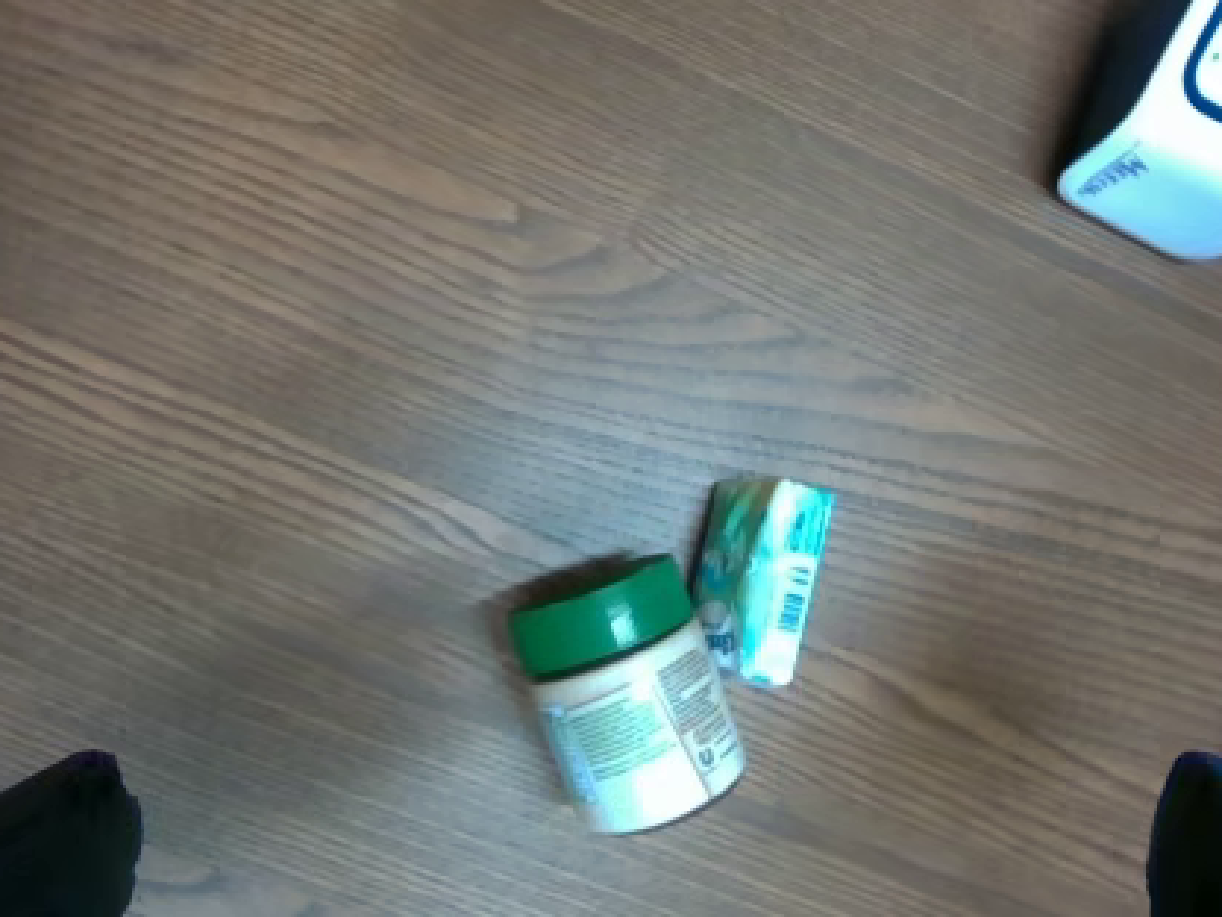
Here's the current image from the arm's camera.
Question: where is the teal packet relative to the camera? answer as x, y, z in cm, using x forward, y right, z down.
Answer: (35.5, 6.2, 1.6)

